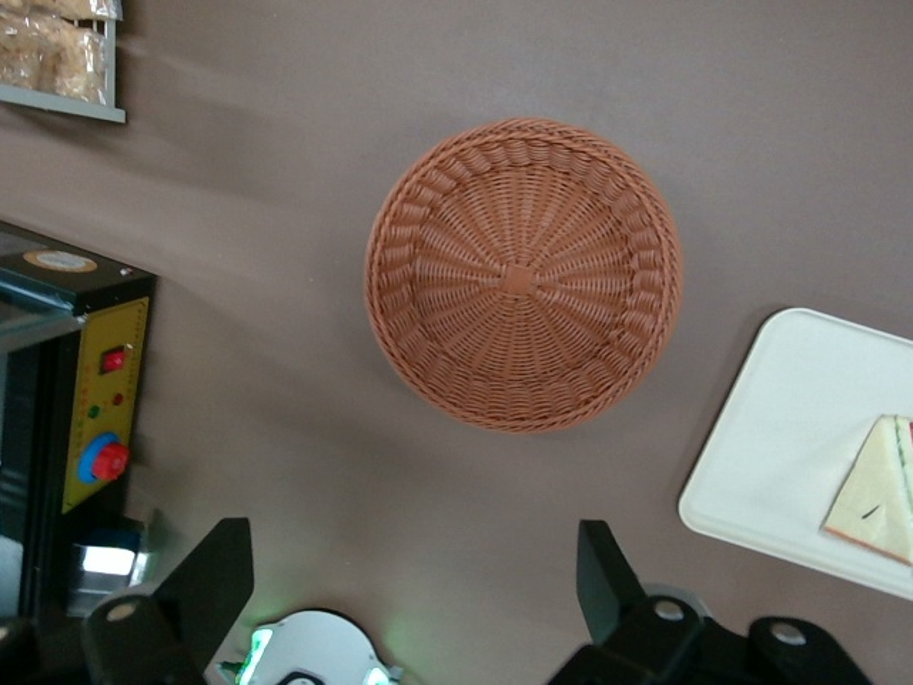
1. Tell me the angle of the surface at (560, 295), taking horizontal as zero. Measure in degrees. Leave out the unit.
2
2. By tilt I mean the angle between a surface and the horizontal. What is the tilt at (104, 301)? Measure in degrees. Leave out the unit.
88
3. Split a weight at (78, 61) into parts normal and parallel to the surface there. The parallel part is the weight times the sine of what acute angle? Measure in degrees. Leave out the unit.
12
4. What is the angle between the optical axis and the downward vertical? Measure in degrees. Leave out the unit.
17
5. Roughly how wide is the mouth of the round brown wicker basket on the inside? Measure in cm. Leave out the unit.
27.6
